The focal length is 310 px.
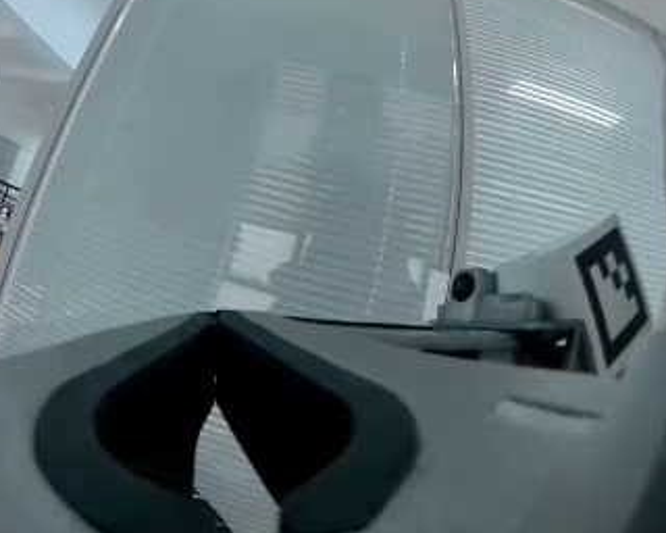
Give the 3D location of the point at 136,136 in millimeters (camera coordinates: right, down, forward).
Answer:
(-496, -320, 648)

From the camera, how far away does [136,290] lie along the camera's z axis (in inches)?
25.71

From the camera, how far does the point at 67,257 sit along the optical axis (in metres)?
0.620

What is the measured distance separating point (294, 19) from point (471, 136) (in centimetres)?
58.3

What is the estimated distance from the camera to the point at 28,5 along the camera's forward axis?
0.784 meters

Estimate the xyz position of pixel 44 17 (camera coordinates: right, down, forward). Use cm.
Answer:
(-164.0, -141.9, 91.7)

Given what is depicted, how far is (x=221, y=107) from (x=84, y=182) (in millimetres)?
431

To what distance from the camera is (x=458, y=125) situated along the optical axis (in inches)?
30.84

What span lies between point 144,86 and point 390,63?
69.5 cm

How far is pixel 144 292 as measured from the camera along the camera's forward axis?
65.6 centimetres

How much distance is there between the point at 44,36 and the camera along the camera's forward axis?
1.069 metres

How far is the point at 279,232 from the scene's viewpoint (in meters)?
0.708

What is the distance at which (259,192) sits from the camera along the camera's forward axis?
70.0 cm

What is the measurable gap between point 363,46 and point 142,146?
0.669 meters

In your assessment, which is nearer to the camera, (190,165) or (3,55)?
(190,165)

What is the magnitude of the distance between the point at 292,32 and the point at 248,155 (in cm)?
39.8

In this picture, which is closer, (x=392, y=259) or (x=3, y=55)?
(x=392, y=259)

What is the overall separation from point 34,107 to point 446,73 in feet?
10.656

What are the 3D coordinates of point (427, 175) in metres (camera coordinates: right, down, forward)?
(0.234, -0.204, 0.767)

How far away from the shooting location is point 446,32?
0.794m
